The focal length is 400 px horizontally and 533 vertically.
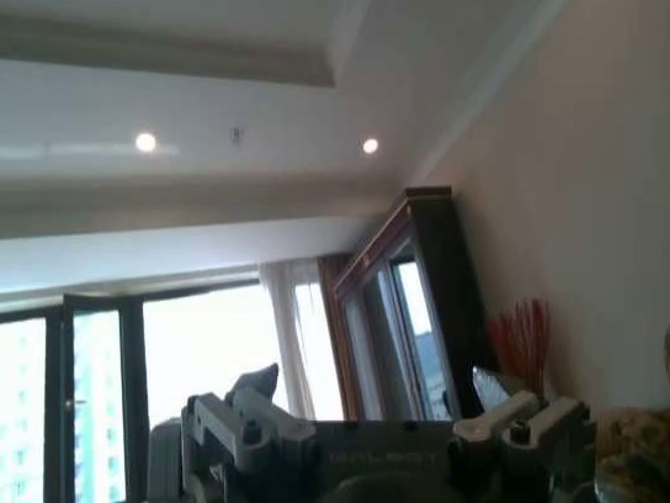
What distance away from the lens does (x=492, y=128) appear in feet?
8.832

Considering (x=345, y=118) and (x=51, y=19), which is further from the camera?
(x=345, y=118)

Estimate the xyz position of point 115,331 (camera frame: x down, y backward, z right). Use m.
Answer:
(0.545, -3.739, -2.007)

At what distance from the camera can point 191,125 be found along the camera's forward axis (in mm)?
2539

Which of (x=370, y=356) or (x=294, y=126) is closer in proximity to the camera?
(x=294, y=126)

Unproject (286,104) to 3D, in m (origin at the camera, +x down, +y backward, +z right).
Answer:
(-0.715, -2.596, -0.310)

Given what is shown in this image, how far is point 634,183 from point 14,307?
14.789ft

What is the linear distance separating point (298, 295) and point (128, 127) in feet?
7.282

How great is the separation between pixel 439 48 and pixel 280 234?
1.758 metres

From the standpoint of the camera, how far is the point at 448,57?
2.623m

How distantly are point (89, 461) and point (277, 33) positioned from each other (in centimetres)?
299.5

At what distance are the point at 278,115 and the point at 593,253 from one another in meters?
1.973

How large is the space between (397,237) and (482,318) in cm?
75.9

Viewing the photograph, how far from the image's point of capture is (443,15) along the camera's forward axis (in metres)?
2.330

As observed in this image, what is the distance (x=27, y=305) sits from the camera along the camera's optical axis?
138.42 inches

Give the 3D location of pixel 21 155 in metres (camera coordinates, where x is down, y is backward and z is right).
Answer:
(-0.418, -2.391, -1.827)

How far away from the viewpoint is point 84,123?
231.0 cm

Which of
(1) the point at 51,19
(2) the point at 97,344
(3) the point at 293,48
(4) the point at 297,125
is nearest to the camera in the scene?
(1) the point at 51,19

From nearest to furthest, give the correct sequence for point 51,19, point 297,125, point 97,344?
1. point 51,19
2. point 297,125
3. point 97,344

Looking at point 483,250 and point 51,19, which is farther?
point 483,250

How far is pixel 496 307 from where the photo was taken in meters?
2.728

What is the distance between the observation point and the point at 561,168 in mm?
2227

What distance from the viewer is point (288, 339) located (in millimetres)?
4076
